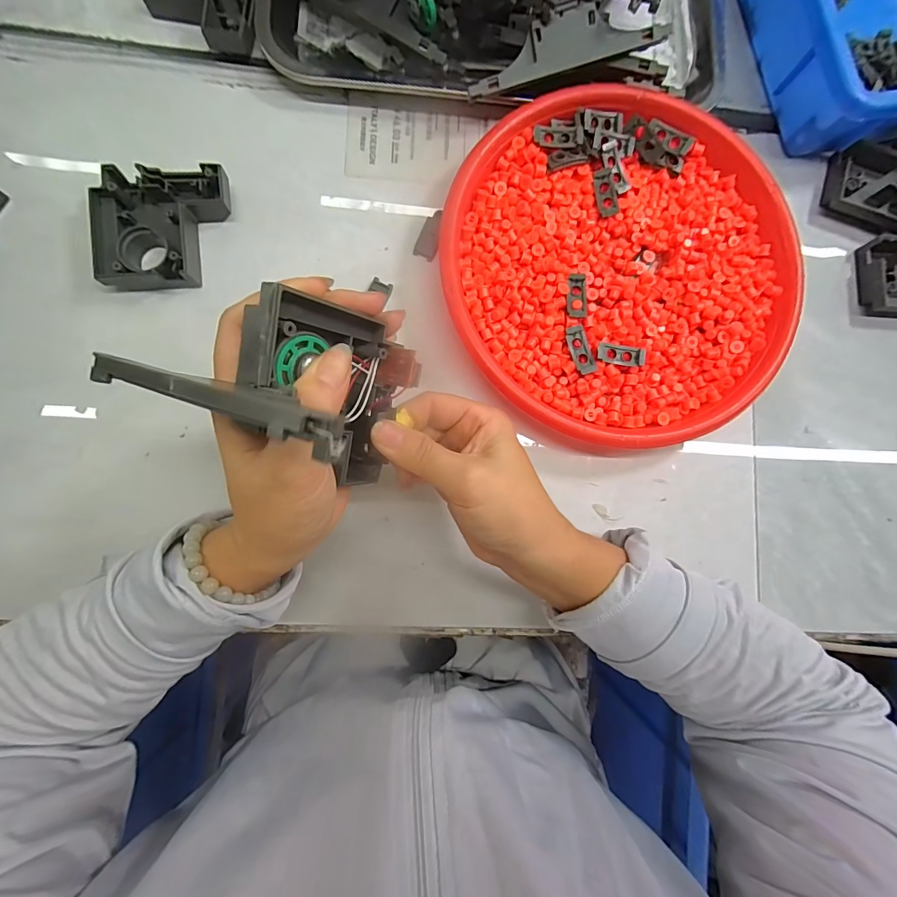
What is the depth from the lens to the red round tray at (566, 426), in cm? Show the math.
Edge pixels: (621, 84), (621, 452)
True size parallel to the image plane ≈ 26.5 cm
Apparent size = 452 − 84 = 368 px
Focal length ≈ 410 px
Depth = focal length × true size / apparent size = 410 × 26.5 / 368 = 29.5 cm
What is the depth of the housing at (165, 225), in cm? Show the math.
Edge pixels: (89, 214), (231, 214)
True size parallel to the image plane ≈ 9.6 cm
Apparent size = 231 − 89 = 142 px
Depth = focal length × true size / apparent size = 410 × 9.6 / 142 = 27.7 cm
